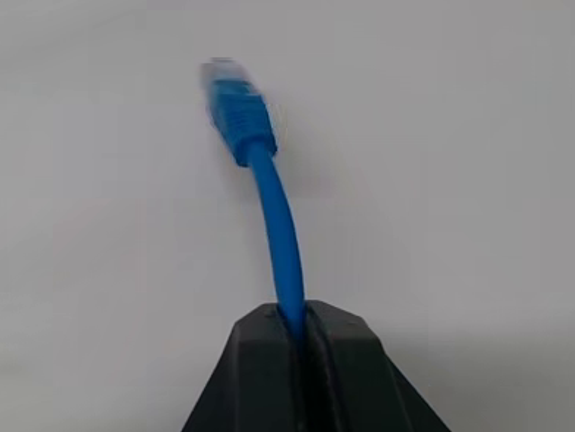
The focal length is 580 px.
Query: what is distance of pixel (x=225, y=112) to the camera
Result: It's 12 cm away.
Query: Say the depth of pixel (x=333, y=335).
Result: I'd say 8 cm.
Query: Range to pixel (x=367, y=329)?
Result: It's 8 cm away.
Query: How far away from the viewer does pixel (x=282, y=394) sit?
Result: Depth: 7 cm.
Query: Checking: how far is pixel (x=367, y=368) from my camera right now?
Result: That's 7 cm.
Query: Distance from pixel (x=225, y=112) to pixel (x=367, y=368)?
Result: Around 7 cm, point to point.
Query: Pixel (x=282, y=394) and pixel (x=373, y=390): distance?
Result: About 1 cm, straight-line.
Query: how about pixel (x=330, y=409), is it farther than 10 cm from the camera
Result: No.
